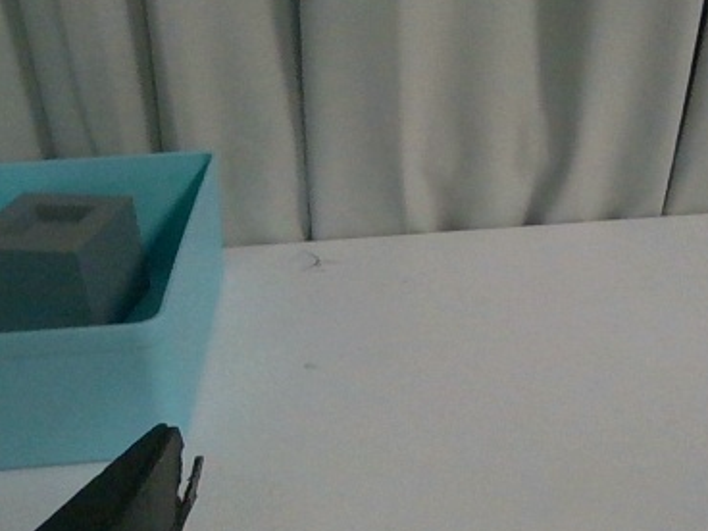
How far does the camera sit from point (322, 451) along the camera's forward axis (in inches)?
18.71

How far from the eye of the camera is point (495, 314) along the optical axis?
0.591m

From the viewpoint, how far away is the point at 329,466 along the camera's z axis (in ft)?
1.522

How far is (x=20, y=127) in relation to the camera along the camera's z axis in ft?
2.038

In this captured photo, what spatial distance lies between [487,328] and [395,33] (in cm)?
23.5

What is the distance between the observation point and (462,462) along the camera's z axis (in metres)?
0.460

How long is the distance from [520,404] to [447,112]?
26.9cm

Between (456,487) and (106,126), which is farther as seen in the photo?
(106,126)

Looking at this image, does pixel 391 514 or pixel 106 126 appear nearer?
pixel 391 514

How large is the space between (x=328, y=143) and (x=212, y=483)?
303mm

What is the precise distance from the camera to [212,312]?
58.7cm

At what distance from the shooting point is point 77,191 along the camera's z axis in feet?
2.044

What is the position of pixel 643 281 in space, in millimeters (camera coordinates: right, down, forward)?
(238, 13, 616)

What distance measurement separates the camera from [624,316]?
57.9cm

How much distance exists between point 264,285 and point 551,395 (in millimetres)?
256

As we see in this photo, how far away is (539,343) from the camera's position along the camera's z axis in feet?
1.826

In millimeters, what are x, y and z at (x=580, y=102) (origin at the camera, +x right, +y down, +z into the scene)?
(190, -136, 631)

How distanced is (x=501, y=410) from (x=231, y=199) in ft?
1.000

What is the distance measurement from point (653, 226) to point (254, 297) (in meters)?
0.370

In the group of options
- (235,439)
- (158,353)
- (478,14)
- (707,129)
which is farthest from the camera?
(707,129)

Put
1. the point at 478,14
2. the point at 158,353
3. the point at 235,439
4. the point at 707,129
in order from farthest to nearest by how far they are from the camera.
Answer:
the point at 707,129, the point at 478,14, the point at 235,439, the point at 158,353

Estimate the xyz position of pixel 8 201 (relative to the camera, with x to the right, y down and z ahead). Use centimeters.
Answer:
(-27.6, -5.2, 62.8)
